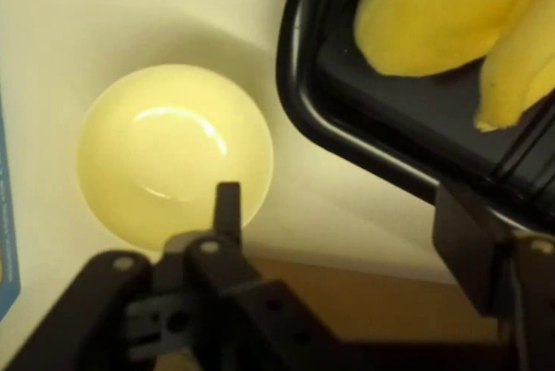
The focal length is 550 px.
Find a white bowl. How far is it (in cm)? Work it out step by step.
Pixel: (176, 137)
Edges: (79, 182), (266, 124)
Size in pixels = sqrt((266 - 79)^2 + (182 - 124)^2) = 196 px
Physical size ≈ 8.7 cm
Distance from the camera = focal length * physical size / size in pixels = 550 * 8.7 / 196 = 24.4 cm
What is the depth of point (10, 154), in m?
0.28
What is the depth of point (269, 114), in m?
0.26
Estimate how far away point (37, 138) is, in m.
0.28
